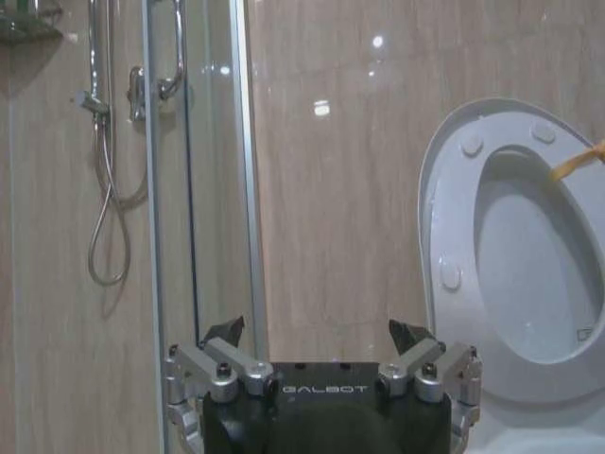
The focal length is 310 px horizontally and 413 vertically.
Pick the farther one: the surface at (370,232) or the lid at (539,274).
The surface at (370,232) is further away.
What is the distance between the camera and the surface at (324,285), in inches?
Looks like 36in.
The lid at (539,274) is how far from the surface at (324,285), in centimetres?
Around 51cm, point to point.
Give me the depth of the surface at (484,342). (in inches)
Its depth is about 20in.
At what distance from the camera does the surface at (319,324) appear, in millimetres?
Maybe 894mm.
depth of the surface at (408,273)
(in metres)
I'd estimate 0.89m.
